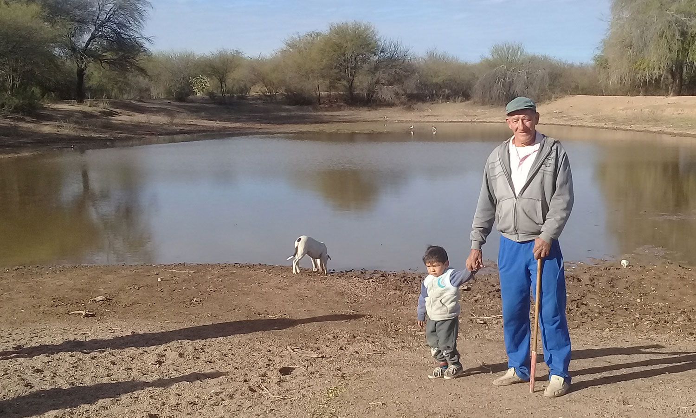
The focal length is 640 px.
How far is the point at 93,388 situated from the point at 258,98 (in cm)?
4927

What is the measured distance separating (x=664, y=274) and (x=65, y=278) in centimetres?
722

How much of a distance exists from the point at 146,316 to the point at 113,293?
100 cm

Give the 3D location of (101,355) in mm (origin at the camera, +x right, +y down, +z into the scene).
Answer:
(-1905, 1129, 4973)

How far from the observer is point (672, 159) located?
20703mm

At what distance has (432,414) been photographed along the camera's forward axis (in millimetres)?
3736

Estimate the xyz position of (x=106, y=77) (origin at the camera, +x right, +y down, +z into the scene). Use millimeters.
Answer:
(-16264, -8842, 43188)

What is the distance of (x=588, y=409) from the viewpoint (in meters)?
3.70

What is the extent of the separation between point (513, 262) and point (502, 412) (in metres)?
0.89

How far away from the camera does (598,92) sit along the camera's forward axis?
156ft

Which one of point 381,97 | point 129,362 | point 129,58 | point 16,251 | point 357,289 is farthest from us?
point 381,97

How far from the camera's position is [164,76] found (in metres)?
48.6

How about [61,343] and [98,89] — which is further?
[98,89]

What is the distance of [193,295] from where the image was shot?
7.04 meters

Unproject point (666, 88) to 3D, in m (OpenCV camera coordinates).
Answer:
(20.98, -7.94, 42.38)

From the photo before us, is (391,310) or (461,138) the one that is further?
(461,138)

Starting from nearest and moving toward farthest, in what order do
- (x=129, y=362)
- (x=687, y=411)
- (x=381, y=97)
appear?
(x=687, y=411) < (x=129, y=362) < (x=381, y=97)

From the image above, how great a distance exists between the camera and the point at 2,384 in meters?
4.27

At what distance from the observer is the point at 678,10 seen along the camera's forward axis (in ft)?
118

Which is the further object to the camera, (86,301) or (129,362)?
(86,301)

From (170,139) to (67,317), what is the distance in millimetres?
25122

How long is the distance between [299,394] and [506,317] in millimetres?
1417

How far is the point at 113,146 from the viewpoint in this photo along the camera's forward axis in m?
26.6
